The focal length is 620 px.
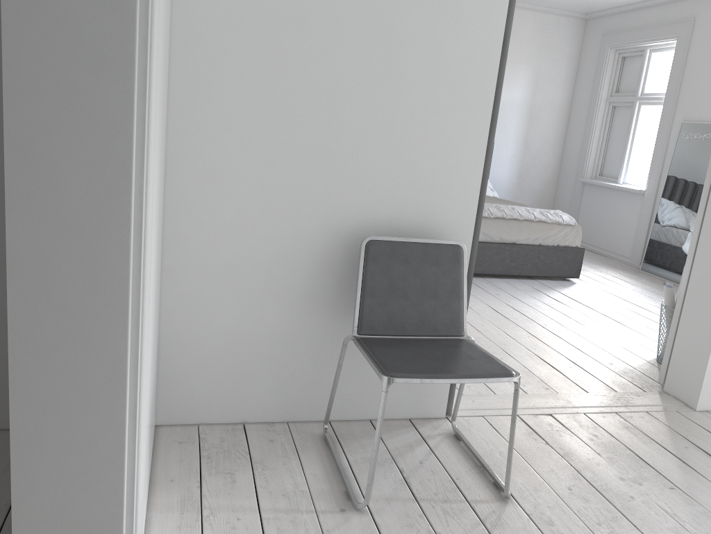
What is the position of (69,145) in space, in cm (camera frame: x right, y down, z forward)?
(-51, -21, 109)

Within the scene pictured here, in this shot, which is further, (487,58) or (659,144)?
(659,144)

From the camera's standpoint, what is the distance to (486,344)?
144 inches

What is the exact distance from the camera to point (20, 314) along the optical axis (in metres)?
1.14

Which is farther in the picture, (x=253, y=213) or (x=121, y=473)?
(x=253, y=213)

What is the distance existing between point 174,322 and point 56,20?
138cm

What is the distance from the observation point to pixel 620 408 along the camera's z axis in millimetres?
2953

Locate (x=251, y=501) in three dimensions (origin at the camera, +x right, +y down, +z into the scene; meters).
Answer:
(-0.33, 0.75, 1.94)

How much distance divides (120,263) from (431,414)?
1785 millimetres

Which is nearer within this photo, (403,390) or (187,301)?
(187,301)

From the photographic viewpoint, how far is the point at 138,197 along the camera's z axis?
116 centimetres

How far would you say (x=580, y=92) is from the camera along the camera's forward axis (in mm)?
7772

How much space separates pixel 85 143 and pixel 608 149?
7.35 meters

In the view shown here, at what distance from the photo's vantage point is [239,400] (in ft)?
7.88

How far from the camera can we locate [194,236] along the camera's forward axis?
2.20m

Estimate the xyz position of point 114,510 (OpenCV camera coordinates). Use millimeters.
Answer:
(-503, 511, 1284)

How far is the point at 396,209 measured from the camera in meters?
2.37

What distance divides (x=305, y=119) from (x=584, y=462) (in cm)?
169

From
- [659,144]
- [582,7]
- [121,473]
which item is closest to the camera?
[121,473]

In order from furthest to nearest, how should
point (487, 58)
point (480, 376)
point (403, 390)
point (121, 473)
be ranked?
1. point (403, 390)
2. point (487, 58)
3. point (480, 376)
4. point (121, 473)

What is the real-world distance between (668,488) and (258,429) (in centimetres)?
156

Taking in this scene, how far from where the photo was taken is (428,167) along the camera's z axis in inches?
93.1

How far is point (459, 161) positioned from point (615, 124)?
18.9 feet
